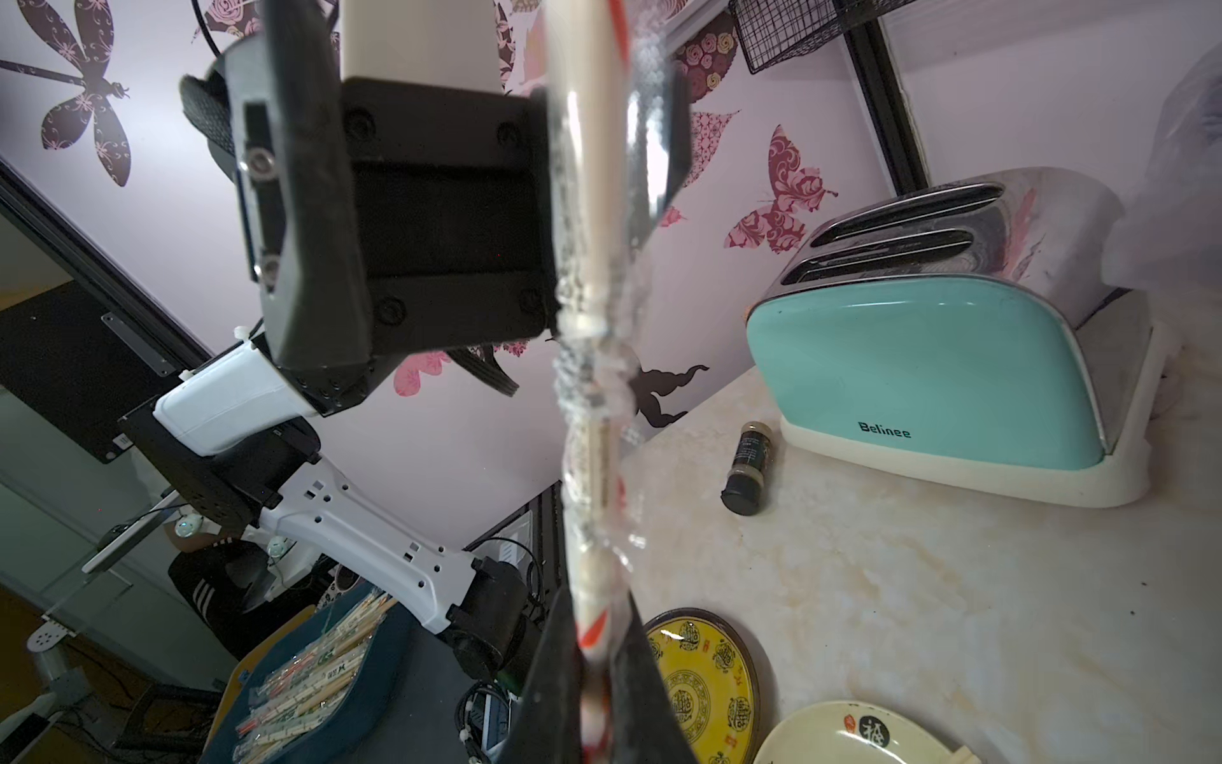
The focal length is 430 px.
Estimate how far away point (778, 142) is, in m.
0.64
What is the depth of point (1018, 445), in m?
0.32
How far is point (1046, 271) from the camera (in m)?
0.28
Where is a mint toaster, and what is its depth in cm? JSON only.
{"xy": [926, 368], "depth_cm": 32.5}
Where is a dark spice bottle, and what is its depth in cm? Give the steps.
Position in the image: (746, 465)
Endpoints: (738, 513), (755, 421)
Size in the image = √((755 - 738)² + (513 - 421)²) = 94 px
Real size ≈ 11.2 cm
Distance from the camera = focal length · real size / size in the image = 430 · 11.2 / 94 = 51.2 cm
